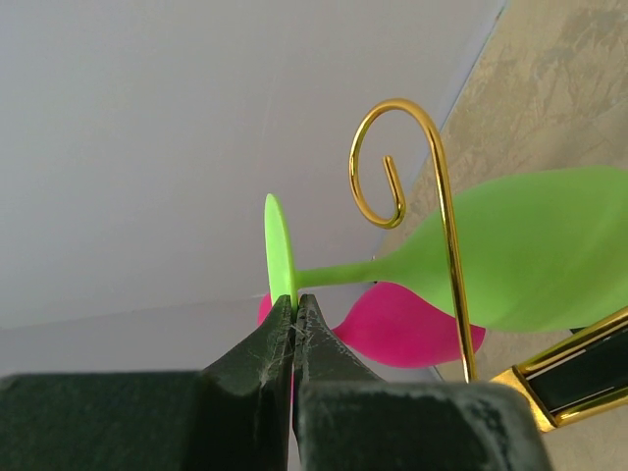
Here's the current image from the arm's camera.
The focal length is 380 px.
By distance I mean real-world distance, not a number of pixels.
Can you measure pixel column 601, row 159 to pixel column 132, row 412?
Somewhere around 42.4 centimetres.
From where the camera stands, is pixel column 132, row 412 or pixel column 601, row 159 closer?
The closer one is pixel column 132, row 412.
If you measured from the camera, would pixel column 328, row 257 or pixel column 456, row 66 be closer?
Pixel column 456, row 66 is closer.
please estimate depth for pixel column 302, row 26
The depth is 37.4 centimetres.
